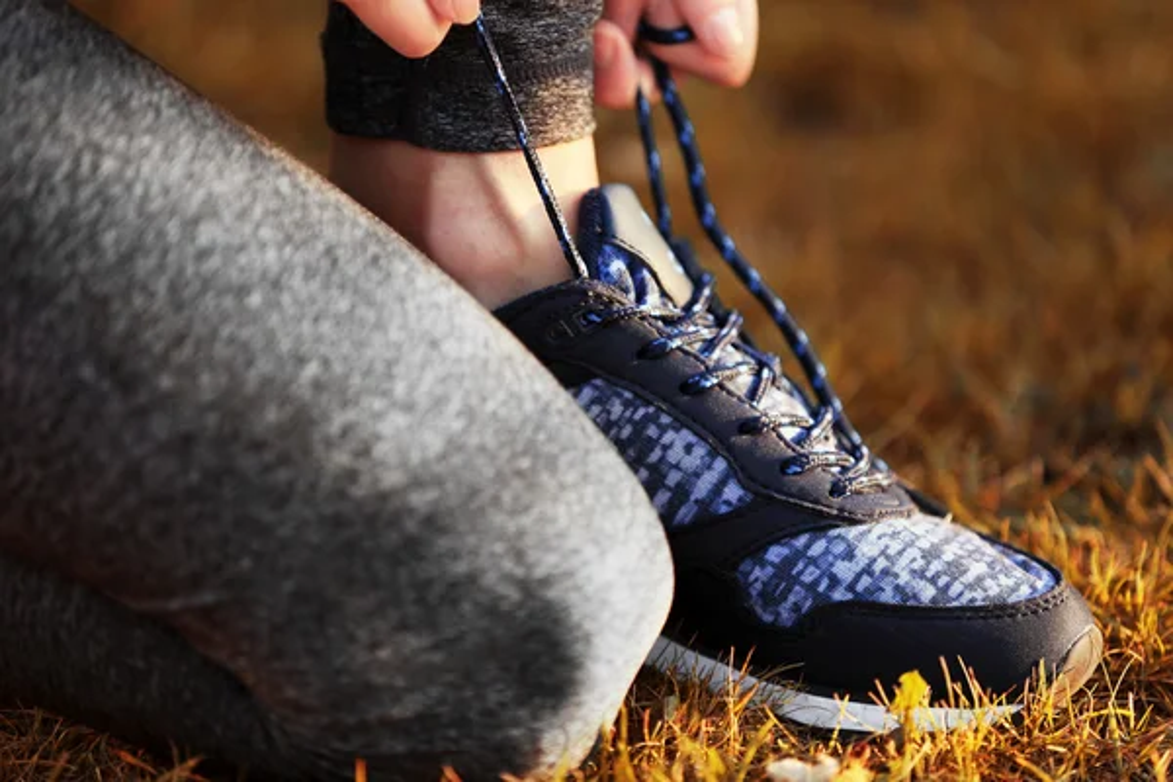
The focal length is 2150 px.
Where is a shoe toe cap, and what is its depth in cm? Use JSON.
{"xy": [951, 646], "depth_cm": 69.0}
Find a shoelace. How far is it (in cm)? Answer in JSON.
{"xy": [702, 282], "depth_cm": 76.6}
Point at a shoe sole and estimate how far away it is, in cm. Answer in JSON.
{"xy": [859, 710], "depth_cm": 69.3}
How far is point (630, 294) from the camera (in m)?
0.733
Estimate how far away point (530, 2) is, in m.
0.724
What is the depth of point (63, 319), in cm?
59.4
